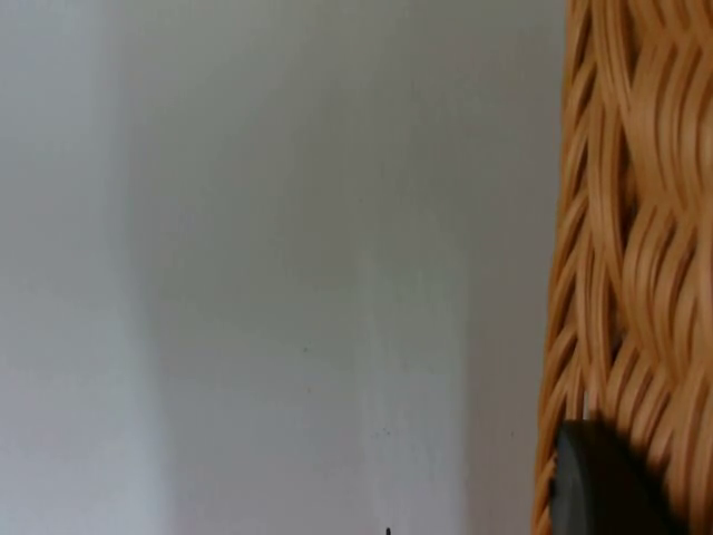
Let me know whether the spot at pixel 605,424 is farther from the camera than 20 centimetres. no
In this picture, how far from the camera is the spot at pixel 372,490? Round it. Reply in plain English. The spot at pixel 372,490 has a depth from the camera of 18 centimetres.
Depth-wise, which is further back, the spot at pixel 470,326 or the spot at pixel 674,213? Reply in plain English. Of the spot at pixel 470,326 and the spot at pixel 674,213, the camera is farther from the spot at pixel 470,326.
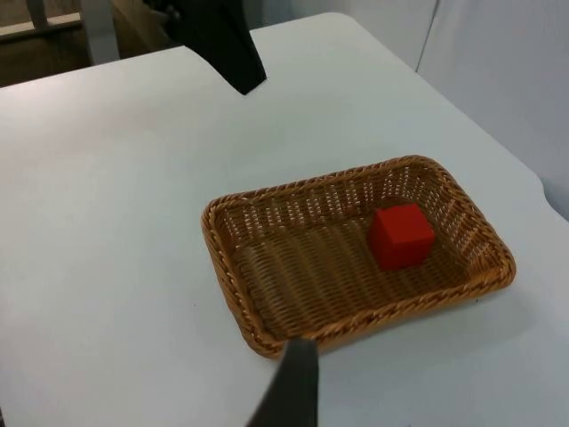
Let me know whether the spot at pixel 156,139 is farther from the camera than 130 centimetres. no
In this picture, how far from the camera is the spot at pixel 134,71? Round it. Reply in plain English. The spot at pixel 134,71 has a depth from the camera of 82 centimetres.
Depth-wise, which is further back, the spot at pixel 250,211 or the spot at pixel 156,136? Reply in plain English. Of the spot at pixel 250,211 and the spot at pixel 156,136, the camera is farther from the spot at pixel 156,136.
